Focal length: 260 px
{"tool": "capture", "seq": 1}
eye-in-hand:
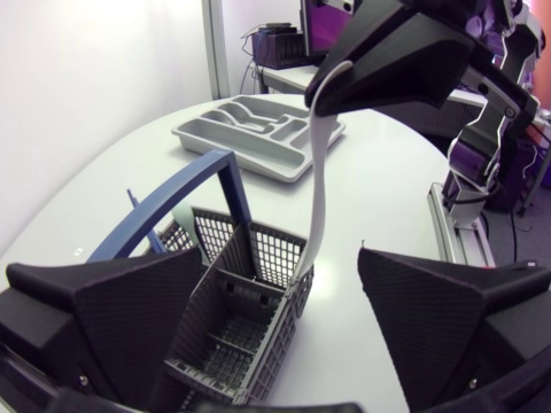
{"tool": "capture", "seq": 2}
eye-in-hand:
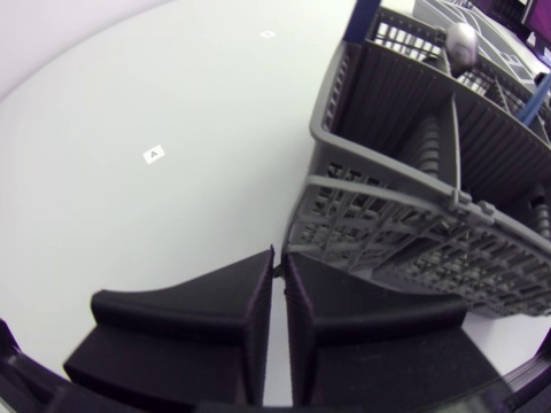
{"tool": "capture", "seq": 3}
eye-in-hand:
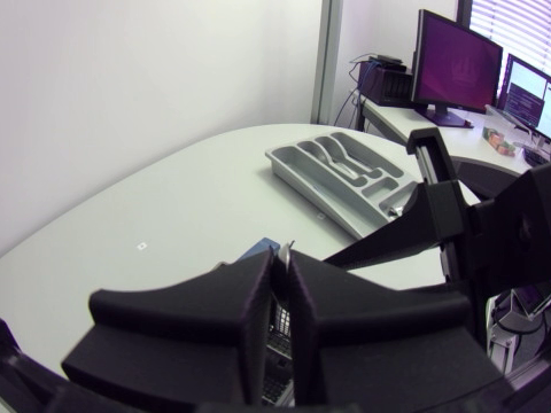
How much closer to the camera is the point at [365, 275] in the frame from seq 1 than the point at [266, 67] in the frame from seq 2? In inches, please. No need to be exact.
7in

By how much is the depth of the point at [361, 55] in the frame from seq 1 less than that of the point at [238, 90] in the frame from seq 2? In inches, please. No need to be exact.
6in

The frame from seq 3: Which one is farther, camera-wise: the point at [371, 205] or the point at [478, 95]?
the point at [478, 95]

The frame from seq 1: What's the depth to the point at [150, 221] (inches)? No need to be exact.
5in

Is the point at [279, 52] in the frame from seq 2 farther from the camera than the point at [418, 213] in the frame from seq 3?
yes

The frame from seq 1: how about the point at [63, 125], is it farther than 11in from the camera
yes

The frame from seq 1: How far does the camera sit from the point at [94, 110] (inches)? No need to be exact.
25in

